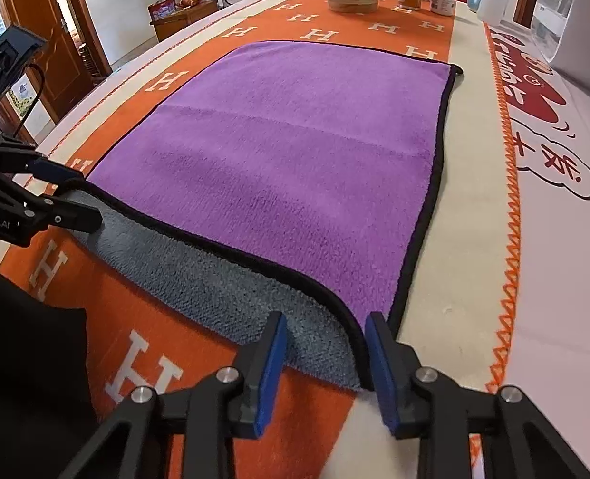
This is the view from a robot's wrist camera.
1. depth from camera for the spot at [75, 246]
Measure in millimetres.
Estimated at 192 millimetres.
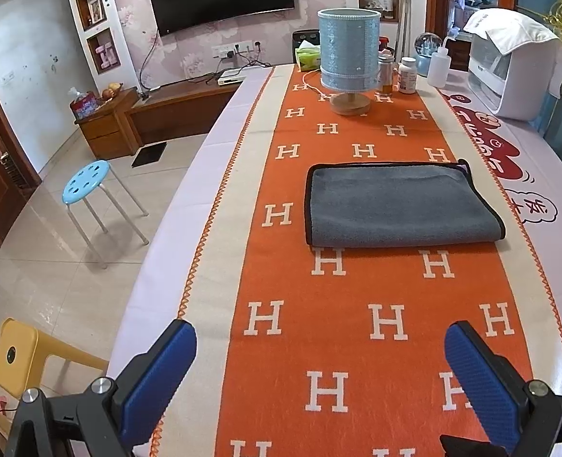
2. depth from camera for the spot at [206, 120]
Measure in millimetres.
Estimated at 2160 millimetres.
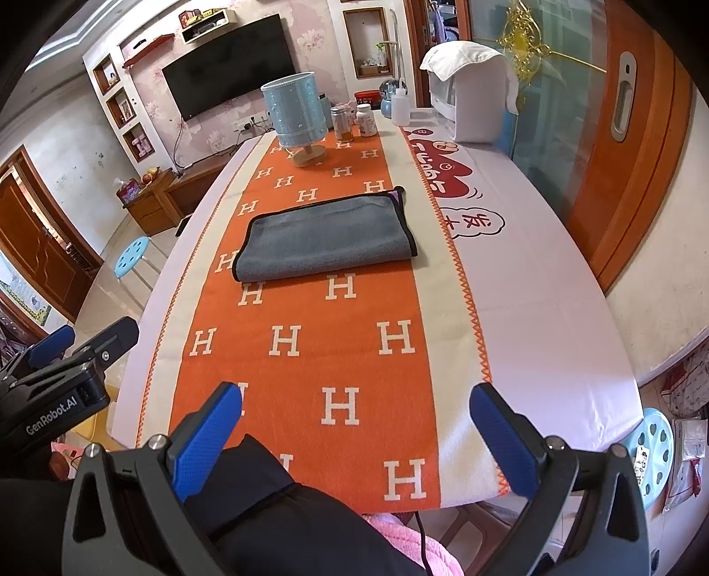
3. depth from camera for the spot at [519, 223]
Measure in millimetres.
Estimated at 419 millimetres.
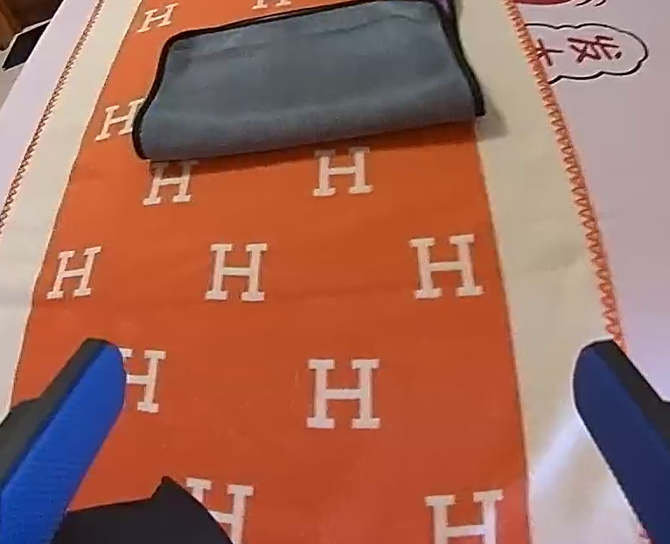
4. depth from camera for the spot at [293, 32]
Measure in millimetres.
Estimated at 493 millimetres.
